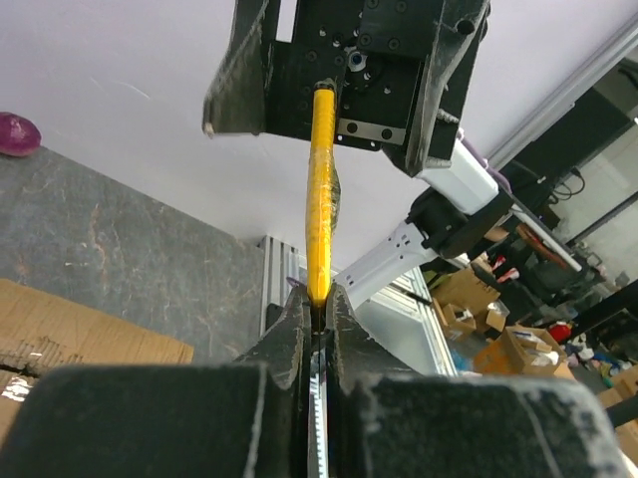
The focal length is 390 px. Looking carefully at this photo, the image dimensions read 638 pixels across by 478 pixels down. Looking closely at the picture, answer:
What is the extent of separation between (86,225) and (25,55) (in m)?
0.30

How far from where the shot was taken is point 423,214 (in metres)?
0.56

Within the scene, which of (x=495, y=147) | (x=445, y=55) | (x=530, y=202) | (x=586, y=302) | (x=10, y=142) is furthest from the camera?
(x=586, y=302)

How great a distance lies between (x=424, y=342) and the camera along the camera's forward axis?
3.423 feet

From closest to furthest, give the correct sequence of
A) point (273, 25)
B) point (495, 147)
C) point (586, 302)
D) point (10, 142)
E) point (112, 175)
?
point (273, 25) < point (10, 142) < point (112, 175) < point (495, 147) < point (586, 302)

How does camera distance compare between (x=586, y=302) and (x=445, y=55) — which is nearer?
(x=445, y=55)

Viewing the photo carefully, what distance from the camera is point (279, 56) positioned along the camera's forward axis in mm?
212

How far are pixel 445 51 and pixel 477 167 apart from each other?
327 millimetres

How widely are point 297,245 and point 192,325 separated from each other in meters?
0.38

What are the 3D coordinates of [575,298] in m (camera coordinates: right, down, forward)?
(2.456, 0.574, 3.799)

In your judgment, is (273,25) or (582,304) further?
(582,304)

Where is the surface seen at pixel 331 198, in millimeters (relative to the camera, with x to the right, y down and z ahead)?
(2, -16, 155)

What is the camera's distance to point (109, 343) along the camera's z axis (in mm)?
355

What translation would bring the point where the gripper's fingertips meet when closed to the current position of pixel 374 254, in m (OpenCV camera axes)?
(0.077, 0.003, 0.448)

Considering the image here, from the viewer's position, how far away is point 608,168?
3890 mm

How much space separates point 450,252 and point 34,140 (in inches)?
27.03

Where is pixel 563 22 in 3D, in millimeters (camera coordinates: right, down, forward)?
(414, -378, 672)

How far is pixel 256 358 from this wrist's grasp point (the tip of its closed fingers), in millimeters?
71

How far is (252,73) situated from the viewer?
17.6cm

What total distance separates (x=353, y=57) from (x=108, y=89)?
0.64m

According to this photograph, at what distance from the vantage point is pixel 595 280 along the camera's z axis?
3.76 meters

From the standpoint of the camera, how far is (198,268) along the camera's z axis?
2.385 feet

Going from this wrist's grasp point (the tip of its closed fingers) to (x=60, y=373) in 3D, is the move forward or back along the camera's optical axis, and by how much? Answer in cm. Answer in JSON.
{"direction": "back", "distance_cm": 11.5}

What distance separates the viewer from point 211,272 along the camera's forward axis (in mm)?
741

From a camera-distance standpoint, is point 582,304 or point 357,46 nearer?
point 357,46

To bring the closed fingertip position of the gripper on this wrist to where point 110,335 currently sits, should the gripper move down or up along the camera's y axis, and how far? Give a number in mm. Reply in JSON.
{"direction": "down", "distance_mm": 69}
